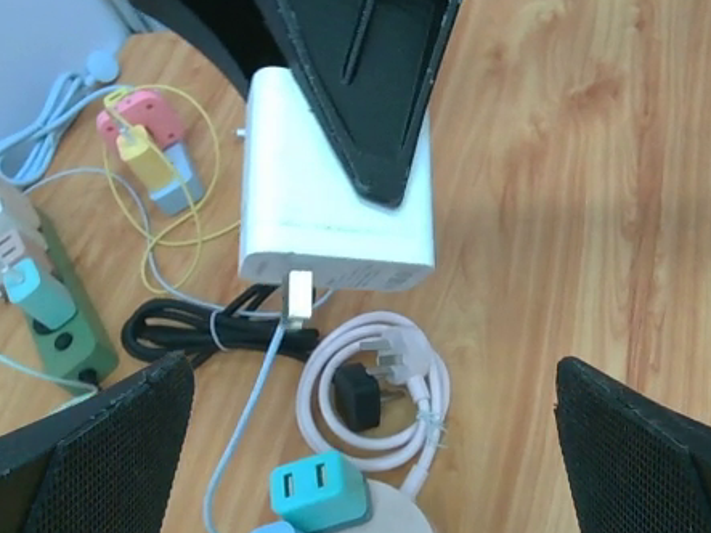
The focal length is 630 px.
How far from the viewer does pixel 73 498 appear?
9.2 centimetres

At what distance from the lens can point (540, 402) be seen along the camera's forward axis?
1.203 feet

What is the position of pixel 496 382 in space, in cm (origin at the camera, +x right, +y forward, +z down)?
(8.8, 38.3, 7.2)

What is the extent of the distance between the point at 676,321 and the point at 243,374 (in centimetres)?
29.1

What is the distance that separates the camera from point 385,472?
37.4 centimetres

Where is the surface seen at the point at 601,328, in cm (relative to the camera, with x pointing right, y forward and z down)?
(15.2, 38.1, 3.8)

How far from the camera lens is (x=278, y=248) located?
0.163 metres

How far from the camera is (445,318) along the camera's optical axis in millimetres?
423

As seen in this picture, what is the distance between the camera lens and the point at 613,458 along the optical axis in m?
0.110

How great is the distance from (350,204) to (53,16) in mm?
746

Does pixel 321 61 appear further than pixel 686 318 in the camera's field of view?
No

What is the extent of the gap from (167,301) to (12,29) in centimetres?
44.7

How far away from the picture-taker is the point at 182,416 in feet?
0.477

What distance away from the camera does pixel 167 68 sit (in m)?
0.751

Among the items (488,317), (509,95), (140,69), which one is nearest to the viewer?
(488,317)

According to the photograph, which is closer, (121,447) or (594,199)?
(121,447)

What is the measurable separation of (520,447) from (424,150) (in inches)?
9.21

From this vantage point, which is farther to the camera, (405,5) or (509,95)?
(509,95)

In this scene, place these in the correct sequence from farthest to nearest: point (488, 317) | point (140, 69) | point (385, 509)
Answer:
point (140, 69) → point (488, 317) → point (385, 509)

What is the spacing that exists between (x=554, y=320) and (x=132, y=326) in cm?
30.3

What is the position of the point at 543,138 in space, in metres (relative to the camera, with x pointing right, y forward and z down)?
(0.147, 0.488, -0.099)

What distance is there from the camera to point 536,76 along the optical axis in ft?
1.749

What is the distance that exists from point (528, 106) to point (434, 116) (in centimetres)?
8.1
